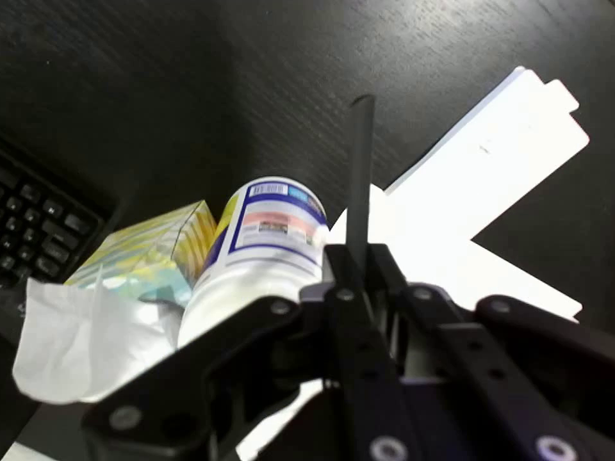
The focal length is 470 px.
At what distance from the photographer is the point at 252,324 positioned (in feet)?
0.370

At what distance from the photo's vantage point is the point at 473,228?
0.489 metres

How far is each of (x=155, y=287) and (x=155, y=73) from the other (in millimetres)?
198

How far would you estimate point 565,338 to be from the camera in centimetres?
11.2

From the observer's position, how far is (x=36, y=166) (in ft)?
1.461

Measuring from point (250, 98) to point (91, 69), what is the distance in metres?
0.148

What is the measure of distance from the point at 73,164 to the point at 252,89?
0.640 ft

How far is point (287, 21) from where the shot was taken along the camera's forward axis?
40.7 centimetres

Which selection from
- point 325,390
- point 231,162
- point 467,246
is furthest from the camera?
point 467,246

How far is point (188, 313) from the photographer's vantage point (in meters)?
0.303

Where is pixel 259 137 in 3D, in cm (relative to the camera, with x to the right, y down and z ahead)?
(-4.7, -8.9, 44.9)

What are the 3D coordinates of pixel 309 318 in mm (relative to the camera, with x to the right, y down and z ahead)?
(0, 24, 128)

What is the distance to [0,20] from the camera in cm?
39.7

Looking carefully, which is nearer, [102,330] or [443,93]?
[102,330]

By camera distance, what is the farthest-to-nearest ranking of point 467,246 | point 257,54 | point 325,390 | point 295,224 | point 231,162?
point 467,246 > point 231,162 > point 257,54 > point 295,224 > point 325,390

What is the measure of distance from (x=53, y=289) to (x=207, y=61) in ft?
0.775

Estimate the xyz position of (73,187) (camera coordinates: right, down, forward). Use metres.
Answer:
(-0.238, -0.044, 0.462)

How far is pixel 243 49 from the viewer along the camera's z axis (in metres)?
0.416

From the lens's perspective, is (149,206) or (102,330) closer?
(102,330)

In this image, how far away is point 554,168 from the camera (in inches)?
18.29

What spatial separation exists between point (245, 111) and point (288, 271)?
0.660 ft

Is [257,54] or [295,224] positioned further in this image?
[257,54]

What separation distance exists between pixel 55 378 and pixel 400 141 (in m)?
0.347
